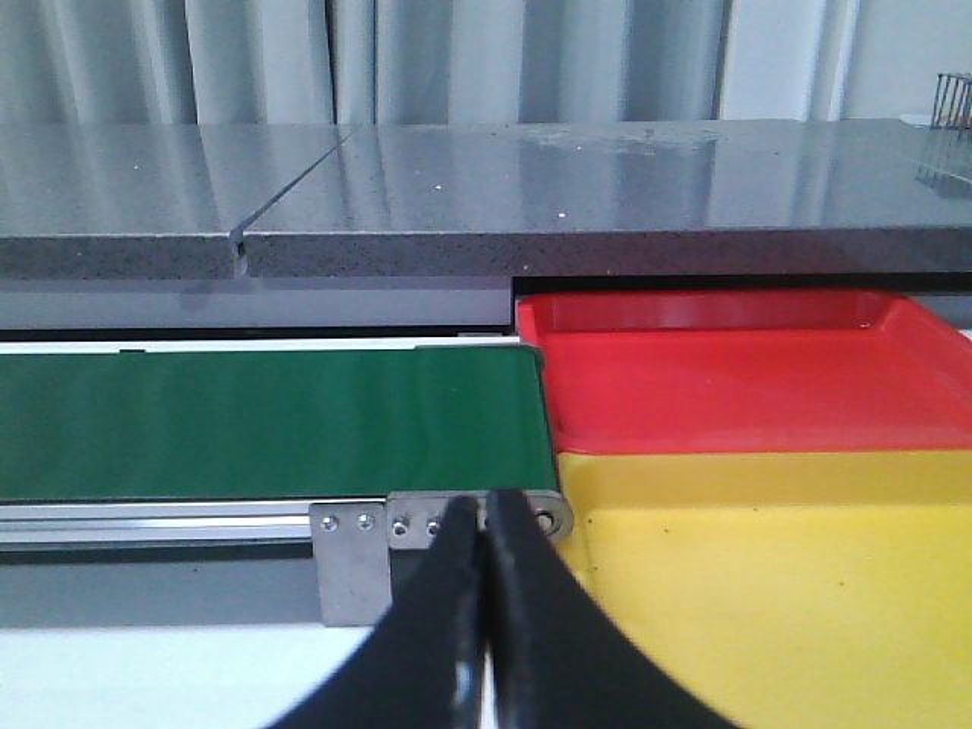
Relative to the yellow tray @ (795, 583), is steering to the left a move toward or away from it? away from
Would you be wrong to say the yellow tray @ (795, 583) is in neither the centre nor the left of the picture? no
